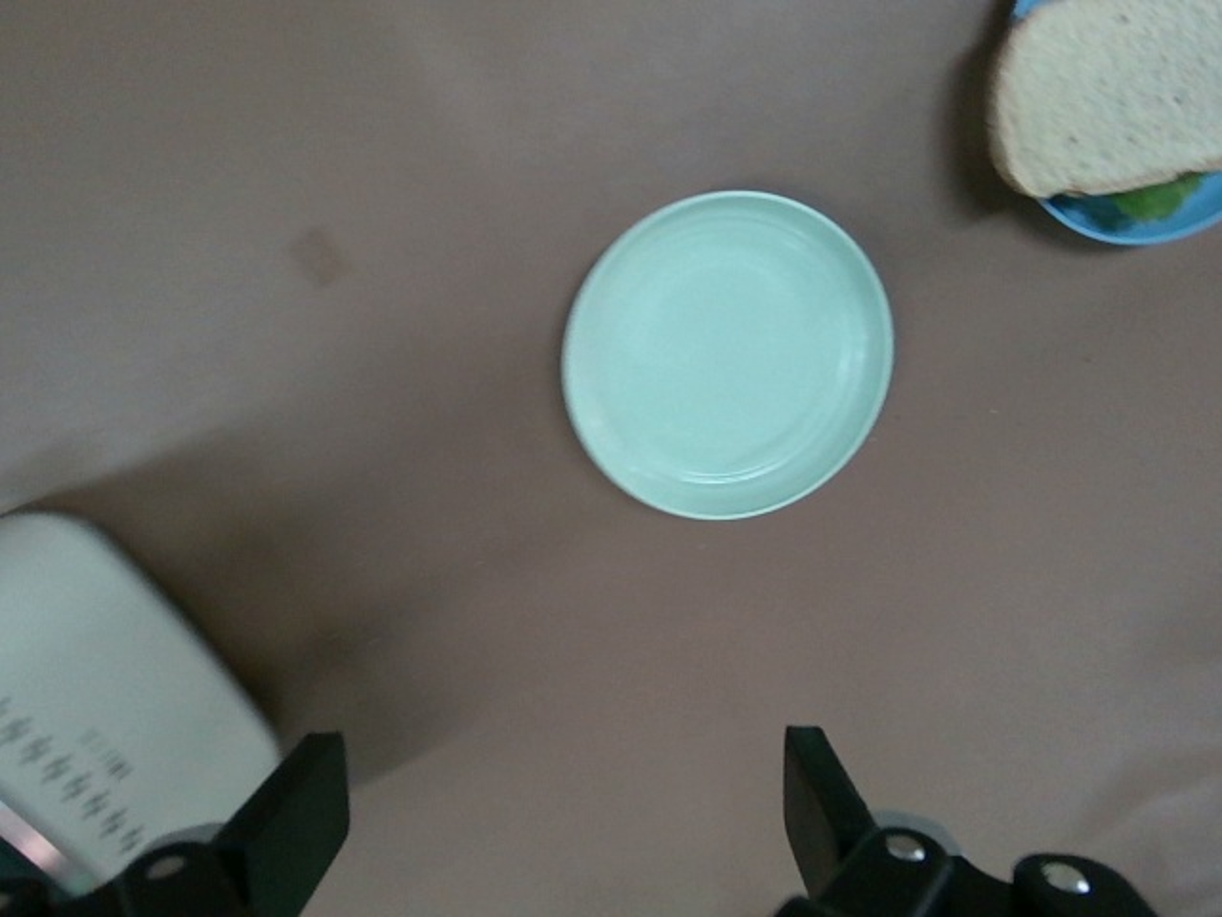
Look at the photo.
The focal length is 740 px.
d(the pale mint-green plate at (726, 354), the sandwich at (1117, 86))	25.4 cm.
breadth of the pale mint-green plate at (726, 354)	20.4 cm.
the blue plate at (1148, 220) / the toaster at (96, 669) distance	65.7 cm.
